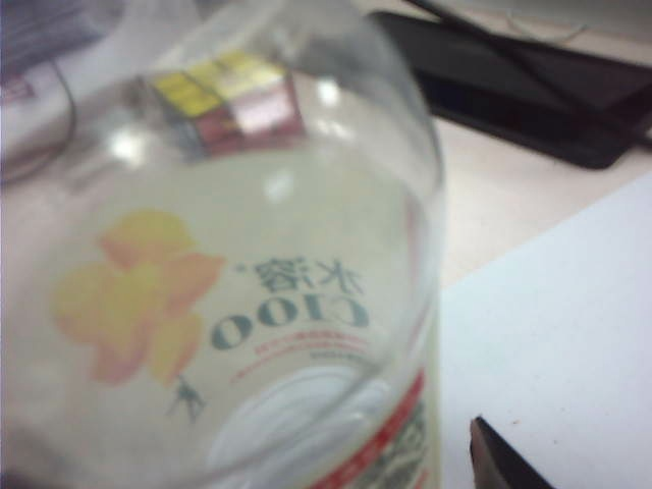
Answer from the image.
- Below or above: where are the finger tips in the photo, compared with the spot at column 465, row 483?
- The finger tips appear above the spot at column 465, row 483 in the photo.
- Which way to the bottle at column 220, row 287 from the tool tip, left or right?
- Hmm, left.
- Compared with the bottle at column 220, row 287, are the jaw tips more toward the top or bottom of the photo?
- The jaw tips are nearer the bottom of the photo than the bottle at column 220, row 287.
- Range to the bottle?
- Around 20.0 centimeters.
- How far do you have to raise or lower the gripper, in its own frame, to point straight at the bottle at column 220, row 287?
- Move the gripper 3.9 centimeters down.
